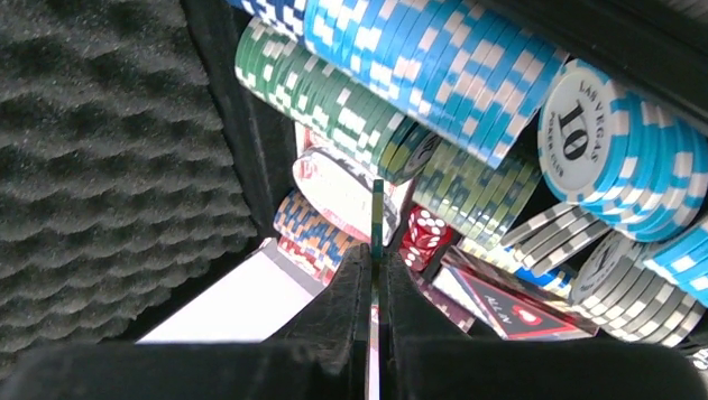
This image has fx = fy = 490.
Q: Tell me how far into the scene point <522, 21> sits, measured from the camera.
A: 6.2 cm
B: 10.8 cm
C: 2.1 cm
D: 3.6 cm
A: B
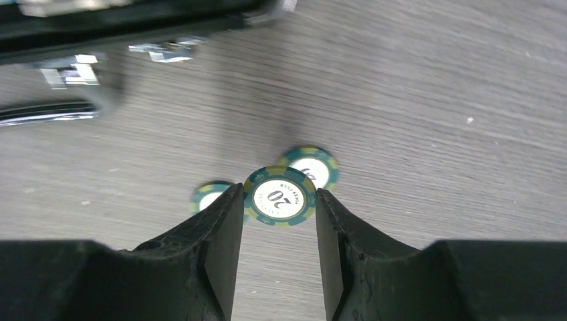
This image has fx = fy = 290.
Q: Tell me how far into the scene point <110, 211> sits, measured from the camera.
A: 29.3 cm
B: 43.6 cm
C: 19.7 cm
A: C
